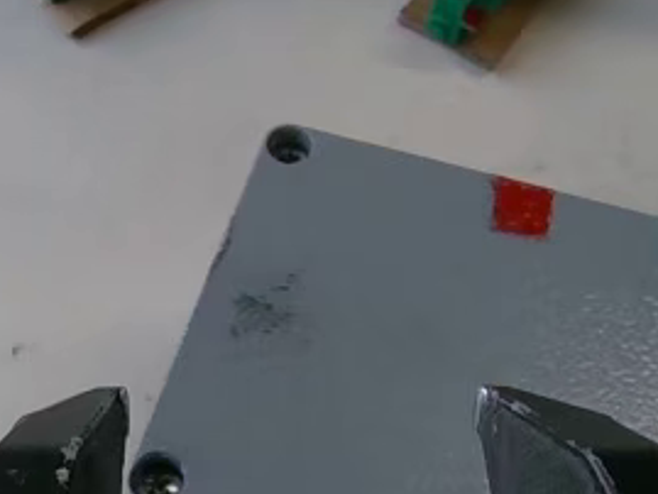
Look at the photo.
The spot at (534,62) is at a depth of 25.2 centimeters.
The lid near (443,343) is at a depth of 14.6 centimeters.
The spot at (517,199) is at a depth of 15.9 centimeters.
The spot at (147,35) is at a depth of 24.9 centimeters.
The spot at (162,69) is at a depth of 24.3 centimeters.
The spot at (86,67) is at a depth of 24.2 centimeters.
